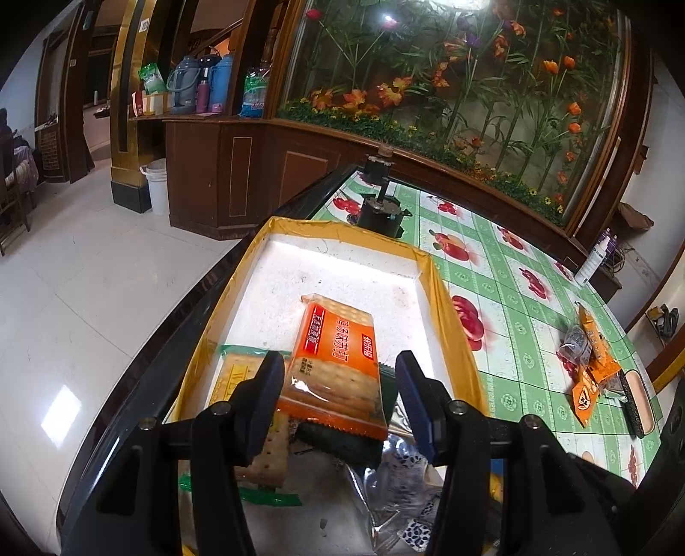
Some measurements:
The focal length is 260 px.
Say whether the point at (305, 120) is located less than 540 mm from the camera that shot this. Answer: No
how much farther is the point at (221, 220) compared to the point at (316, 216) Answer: That's about 1042 mm.
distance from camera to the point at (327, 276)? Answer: Roughly 276 mm.
